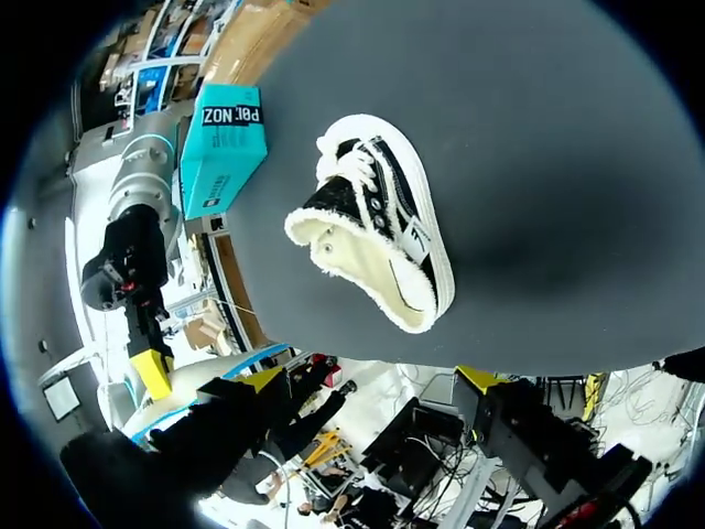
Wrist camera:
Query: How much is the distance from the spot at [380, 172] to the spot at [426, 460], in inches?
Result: 58.3 in
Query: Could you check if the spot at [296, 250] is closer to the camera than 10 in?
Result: nope
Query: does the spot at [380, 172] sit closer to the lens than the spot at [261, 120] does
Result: yep
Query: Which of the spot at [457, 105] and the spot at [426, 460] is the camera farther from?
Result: the spot at [426, 460]
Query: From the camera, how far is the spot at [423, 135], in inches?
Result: 8.6 in
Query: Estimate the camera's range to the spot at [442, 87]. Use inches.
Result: 7.1 in
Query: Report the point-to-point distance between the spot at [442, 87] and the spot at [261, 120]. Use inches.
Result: 16.1 in
